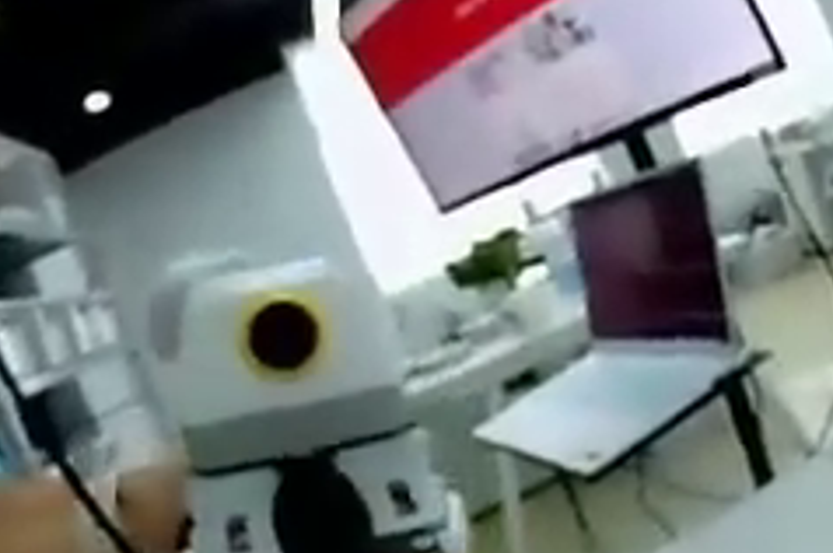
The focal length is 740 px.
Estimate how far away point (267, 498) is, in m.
0.22
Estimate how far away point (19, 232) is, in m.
2.44
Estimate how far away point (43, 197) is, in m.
2.80
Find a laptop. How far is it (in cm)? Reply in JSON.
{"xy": [656, 309], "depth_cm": 97.4}
